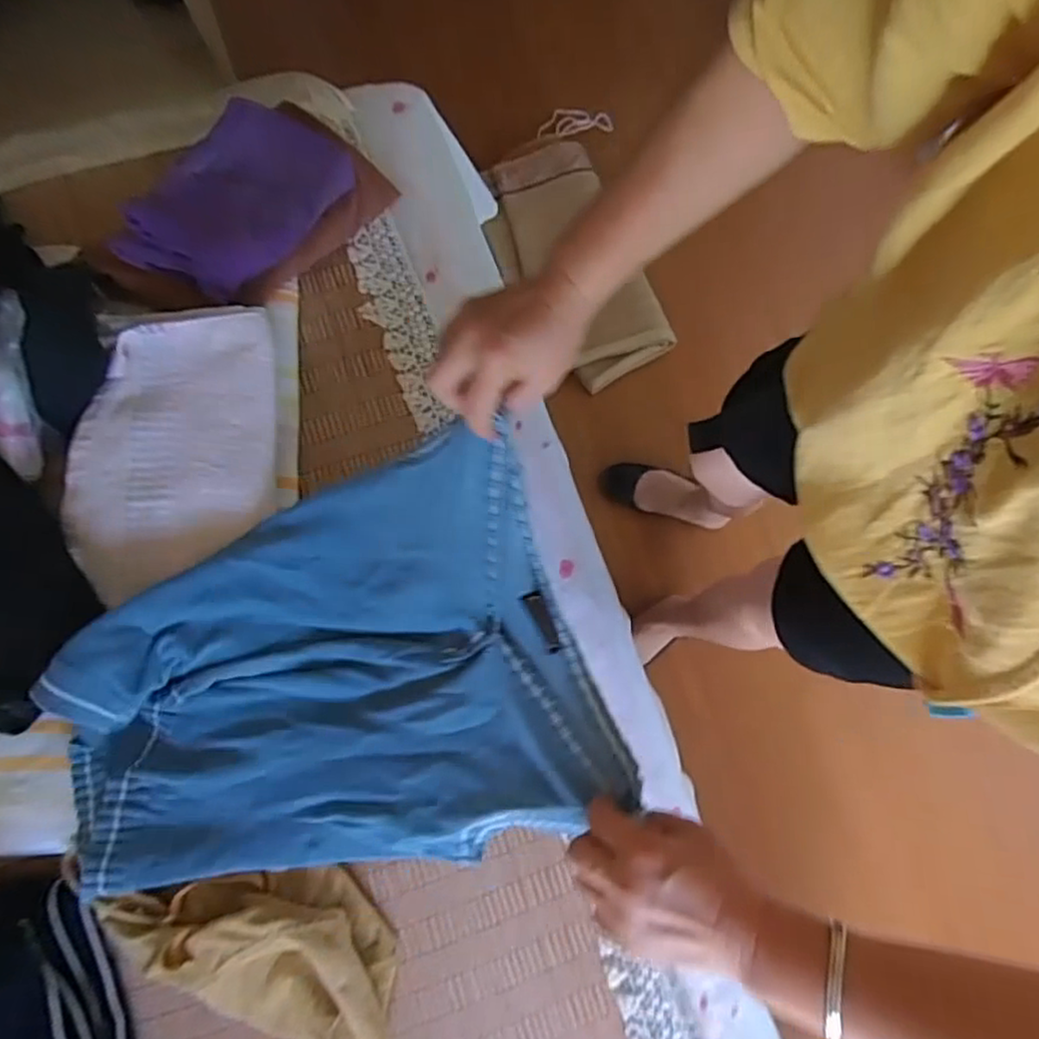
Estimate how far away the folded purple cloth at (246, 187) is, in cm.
69.1
